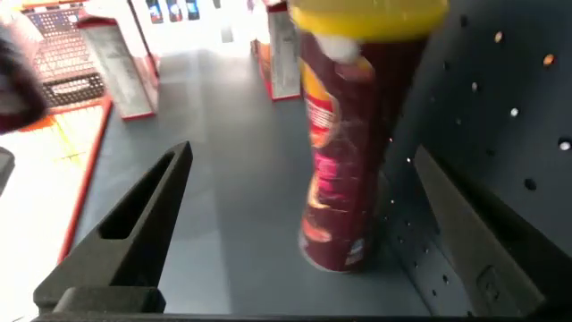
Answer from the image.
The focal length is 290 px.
<question>How much further from the lens than the spot at [502, 245] is the spot at [349, 65]? Answer in centimeters.</question>
<answer>Approx. 4.9 cm.</answer>
<question>At what distance from the camera does the standing can near [348, 153] appear? Answer in centimeters.</question>
<answer>Approx. 15.1 cm.</answer>
<question>Checking: how far is the spot at [410, 309] from my camera right now? Answer in centimeters.</question>
<answer>Approx. 24.1 cm.</answer>
<question>How far is the spot at [264, 161] from me, looking through this camera? Answer in centimeters.</question>
<answer>Approx. 36.4 cm.</answer>
<question>camera to the spot at [252, 106] distance pls
Answer in centimeters.</question>
<answer>Approx. 45.2 cm.</answer>
